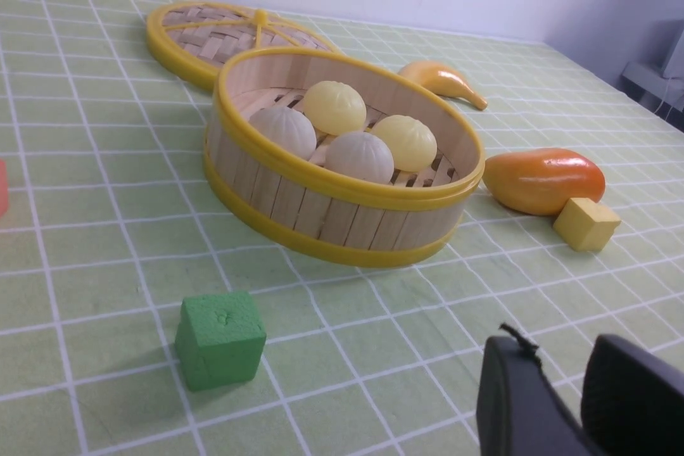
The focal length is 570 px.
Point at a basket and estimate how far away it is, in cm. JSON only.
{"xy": [354, 222], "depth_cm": 37.8}
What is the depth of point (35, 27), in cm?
53.2
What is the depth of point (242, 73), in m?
0.464
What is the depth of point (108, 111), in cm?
46.0
